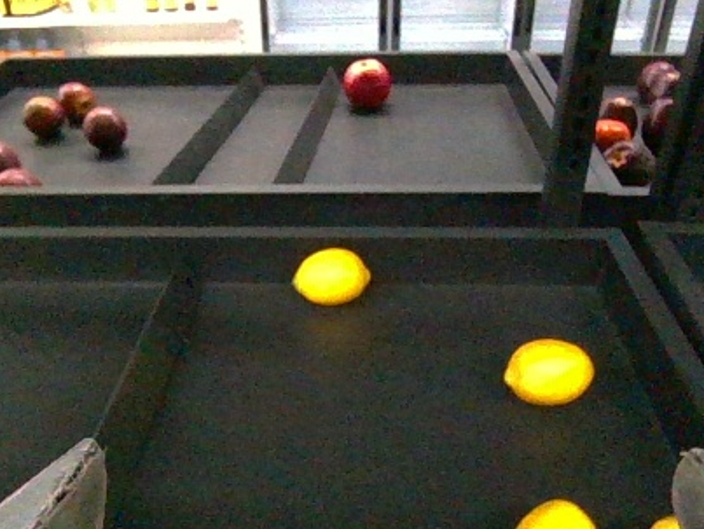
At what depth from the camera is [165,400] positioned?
2.363 feet

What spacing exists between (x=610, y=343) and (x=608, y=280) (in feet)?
0.297

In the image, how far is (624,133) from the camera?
1.241m

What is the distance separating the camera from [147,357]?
719mm

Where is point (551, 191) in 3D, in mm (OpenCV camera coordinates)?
(255, -93, 909)

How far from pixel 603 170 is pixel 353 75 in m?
0.661

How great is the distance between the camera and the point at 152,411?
0.697m

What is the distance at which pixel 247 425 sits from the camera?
69.1 cm

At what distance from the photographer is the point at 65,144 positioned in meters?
1.367

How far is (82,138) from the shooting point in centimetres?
139.9

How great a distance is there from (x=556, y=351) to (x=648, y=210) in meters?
0.325

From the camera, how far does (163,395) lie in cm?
72.7

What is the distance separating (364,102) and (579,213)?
2.321 ft

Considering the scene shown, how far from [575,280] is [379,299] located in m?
0.257

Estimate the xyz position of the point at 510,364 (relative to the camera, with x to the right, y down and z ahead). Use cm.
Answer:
(16.7, 10.6, 73.2)

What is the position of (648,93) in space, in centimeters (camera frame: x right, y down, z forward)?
(60.7, -34.8, 146.3)

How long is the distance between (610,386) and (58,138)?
3.781 feet

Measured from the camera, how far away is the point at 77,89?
4.809ft
